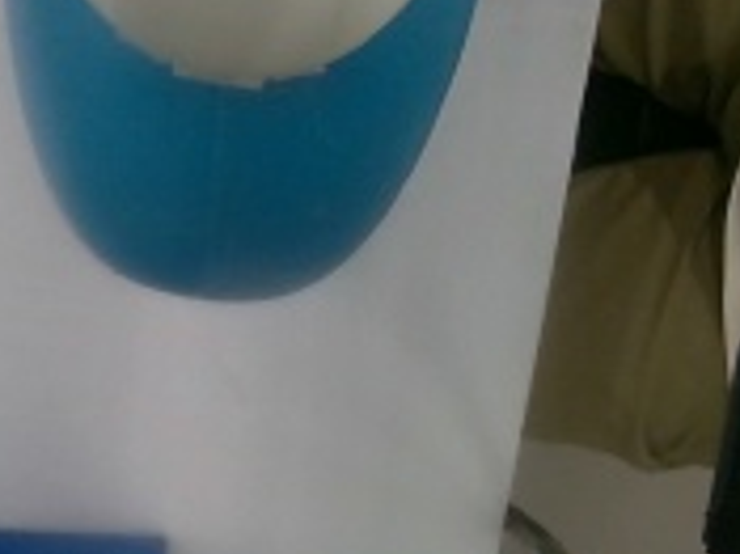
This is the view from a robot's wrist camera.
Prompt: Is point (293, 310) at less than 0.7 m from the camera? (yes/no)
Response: Yes

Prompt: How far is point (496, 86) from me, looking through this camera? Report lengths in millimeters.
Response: 352 mm

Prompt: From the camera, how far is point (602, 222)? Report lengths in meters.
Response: 0.518 m

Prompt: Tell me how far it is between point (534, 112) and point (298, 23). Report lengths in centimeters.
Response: 29.0 cm

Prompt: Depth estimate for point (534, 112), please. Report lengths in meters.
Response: 0.357 m

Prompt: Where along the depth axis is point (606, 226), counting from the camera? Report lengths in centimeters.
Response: 51.6 cm

